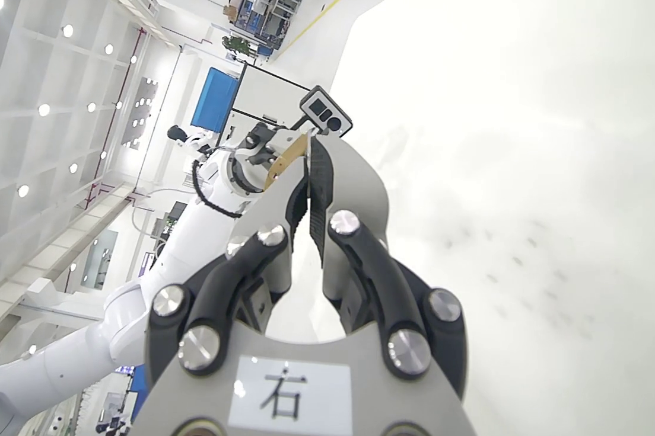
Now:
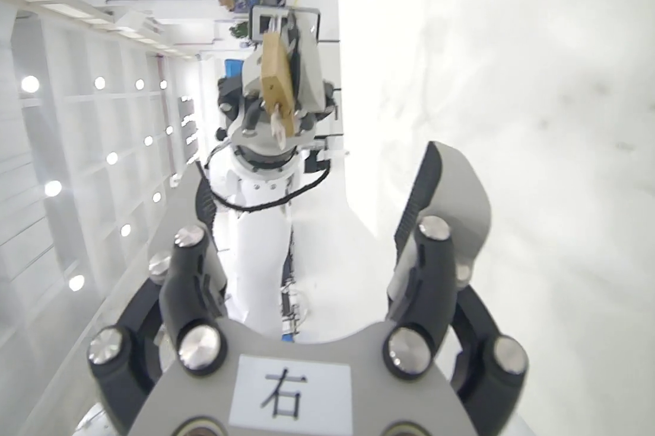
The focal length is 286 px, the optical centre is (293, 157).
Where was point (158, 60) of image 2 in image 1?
[139, 34]
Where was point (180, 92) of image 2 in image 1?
[147, 73]
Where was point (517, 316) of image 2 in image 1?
hidden
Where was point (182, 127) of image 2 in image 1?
[134, 107]
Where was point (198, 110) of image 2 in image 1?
[159, 98]
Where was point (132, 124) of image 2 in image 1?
[83, 85]
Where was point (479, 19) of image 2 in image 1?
[429, 151]
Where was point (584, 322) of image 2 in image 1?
hidden
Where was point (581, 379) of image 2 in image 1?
hidden
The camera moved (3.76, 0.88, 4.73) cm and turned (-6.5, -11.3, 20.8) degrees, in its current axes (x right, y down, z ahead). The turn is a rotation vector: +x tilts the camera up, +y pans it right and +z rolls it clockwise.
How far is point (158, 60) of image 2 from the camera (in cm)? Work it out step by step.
Match in image 1: (139, 34)
Lens distortion: small
Without the rotation = (139, 34) rotated by (6.5, 11.3, -20.8) degrees = (163, 59)
Disparity in x = 163 - 158 = 5 px, too small to triangulate
Depth ≈ 559.8 cm
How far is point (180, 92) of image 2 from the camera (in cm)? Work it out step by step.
Match in image 1: (147, 73)
Lens distortion: small
Without the rotation = (147, 73) rotated by (6.5, 11.3, -20.8) degrees = (184, 91)
Disparity in x = 184 - 180 = 4 px, too small to triangulate
Depth ≈ 569.1 cm
